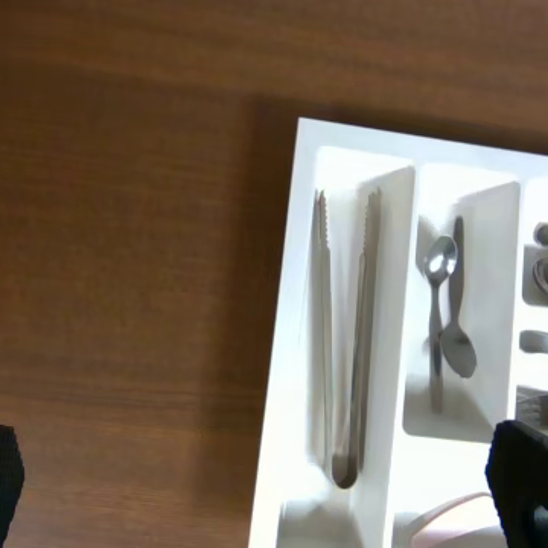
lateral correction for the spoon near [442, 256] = right
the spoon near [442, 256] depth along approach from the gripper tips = 11.8 inches
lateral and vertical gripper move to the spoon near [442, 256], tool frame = right by 5.9 inches, then down by 3.6 inches
